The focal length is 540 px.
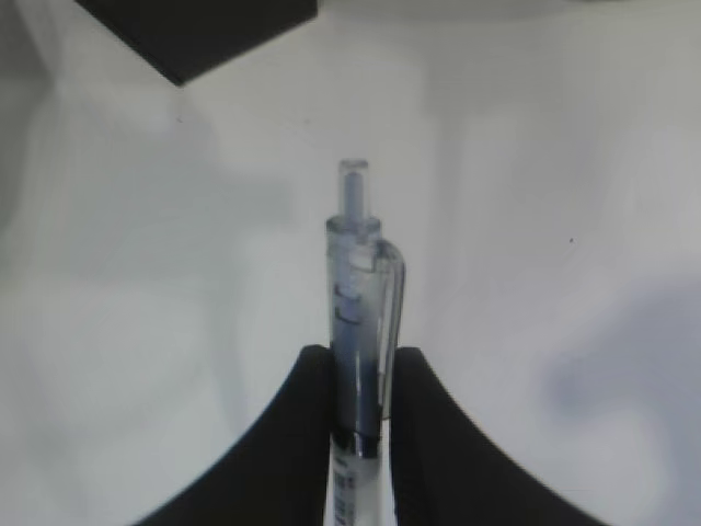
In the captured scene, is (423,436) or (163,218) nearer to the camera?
(423,436)

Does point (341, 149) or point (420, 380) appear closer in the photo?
point (420, 380)

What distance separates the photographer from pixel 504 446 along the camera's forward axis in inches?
10.03

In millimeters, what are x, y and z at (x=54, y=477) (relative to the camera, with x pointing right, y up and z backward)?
(-135, -106, -247)

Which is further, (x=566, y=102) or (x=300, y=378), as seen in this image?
(x=566, y=102)

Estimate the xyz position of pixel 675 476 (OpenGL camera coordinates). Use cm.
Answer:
(15.5, -11.0, -25.9)

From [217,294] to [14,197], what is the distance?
9.7cm

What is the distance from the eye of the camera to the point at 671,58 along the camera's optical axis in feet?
0.807

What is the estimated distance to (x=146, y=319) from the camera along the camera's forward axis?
0.803 feet

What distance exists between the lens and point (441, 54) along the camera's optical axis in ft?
0.794

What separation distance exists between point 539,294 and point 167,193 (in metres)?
0.176

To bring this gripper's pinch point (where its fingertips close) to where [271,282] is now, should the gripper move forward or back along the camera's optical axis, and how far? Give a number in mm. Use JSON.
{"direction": "forward", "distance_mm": 125}

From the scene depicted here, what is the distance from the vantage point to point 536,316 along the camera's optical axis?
0.252m

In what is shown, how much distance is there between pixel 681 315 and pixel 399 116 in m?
0.161

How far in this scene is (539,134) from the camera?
0.246 m

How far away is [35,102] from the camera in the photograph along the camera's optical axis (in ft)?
0.775

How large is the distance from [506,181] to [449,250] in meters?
0.041

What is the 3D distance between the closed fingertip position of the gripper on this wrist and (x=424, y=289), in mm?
133

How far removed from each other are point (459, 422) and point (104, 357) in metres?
0.205

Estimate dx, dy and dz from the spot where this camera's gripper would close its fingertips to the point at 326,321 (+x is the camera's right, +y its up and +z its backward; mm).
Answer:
(-13, -4, -127)

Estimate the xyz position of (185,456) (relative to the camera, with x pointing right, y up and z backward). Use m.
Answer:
(-0.076, -0.097, -0.249)

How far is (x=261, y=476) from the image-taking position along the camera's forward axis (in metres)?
0.072

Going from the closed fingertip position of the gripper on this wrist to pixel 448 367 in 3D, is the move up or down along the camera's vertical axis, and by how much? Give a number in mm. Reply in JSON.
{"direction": "down", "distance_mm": 26}

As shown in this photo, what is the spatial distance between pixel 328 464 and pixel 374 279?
0.126ft

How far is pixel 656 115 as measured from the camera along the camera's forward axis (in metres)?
0.247
